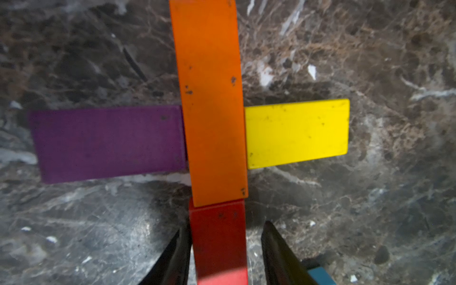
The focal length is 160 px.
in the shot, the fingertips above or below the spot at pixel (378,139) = below
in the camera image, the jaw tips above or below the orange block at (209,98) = below
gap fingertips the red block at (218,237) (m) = 0.013
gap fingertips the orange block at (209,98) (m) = 0.071
